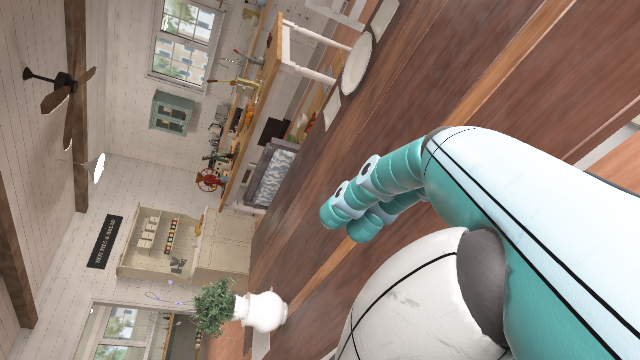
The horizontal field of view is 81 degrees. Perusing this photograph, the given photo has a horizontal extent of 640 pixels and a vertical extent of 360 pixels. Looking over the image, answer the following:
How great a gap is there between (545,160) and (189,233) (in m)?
6.740

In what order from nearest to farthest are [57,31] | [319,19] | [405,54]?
1. [405,54]
2. [57,31]
3. [319,19]

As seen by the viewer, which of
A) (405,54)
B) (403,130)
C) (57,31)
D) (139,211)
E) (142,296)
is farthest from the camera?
(139,211)

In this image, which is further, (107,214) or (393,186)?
(107,214)

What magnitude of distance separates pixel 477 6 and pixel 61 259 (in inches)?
244.52

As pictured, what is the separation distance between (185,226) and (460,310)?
6.805 meters

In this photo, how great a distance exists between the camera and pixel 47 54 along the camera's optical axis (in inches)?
136.58

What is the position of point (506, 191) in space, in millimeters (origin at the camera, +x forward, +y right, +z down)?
(87, 44, 3)

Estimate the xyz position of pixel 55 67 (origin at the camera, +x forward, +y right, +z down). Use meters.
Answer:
(3.721, -2.632, -1.120)

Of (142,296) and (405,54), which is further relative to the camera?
(142,296)

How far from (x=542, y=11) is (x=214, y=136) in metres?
6.392

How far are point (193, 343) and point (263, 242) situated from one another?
24.271 feet

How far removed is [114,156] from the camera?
22.222ft

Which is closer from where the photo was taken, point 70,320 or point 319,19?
point 319,19

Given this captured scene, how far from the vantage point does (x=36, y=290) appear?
4887mm

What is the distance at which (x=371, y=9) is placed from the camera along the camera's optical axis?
3747mm

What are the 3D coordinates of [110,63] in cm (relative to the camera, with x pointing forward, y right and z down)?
(546.9, -306.5, -170.4)

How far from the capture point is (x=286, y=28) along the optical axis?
3459 mm

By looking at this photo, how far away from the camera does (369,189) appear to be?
7.57 inches

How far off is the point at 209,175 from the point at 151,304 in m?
2.514

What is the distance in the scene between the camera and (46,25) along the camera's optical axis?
3.305 metres

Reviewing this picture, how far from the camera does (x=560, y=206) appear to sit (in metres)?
0.074

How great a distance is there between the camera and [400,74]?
113.9 cm
